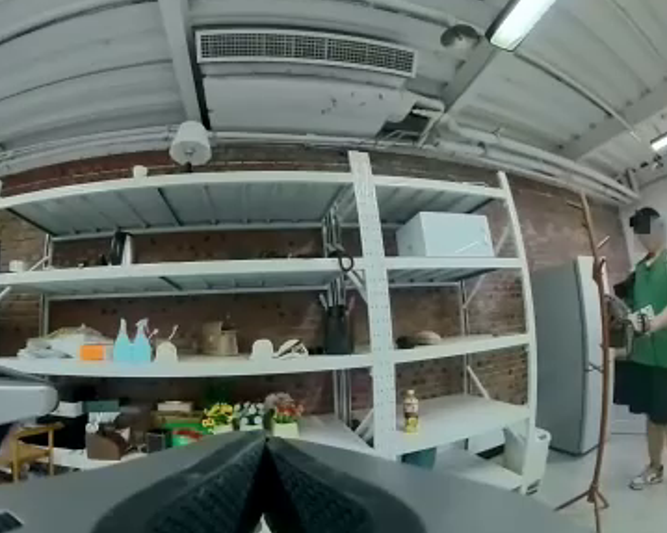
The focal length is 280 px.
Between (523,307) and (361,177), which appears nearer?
(361,177)

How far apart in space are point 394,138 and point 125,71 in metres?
2.01

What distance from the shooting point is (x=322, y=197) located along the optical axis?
1.56m

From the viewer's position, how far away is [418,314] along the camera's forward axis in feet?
6.68

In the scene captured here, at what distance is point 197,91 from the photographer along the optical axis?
5.204 ft

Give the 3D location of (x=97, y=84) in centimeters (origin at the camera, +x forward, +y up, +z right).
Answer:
(137.5, 135.5, -154.4)

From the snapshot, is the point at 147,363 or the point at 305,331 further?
the point at 305,331

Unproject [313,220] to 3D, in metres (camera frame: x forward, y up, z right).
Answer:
(1.881, 0.311, -0.131)

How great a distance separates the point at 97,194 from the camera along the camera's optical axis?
3.507ft

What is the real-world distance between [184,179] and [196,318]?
892 millimetres

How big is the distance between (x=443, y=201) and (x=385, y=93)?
0.77 metres

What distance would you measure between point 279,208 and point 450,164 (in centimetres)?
172.1

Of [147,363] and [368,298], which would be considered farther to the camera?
[368,298]

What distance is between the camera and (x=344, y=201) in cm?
167.0

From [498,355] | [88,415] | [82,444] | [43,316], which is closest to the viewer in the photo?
[82,444]

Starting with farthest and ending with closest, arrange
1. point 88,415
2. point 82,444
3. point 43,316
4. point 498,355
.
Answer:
point 498,355 > point 43,316 > point 88,415 > point 82,444

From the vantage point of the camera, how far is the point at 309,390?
170.4 cm

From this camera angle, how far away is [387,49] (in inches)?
58.54

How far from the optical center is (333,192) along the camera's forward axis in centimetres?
151.5

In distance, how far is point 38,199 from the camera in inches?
35.70

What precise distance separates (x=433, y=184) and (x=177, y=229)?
1533 millimetres

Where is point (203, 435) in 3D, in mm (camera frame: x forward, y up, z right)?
(1093, -809, -596)

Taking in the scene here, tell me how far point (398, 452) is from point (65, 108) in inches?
122.42
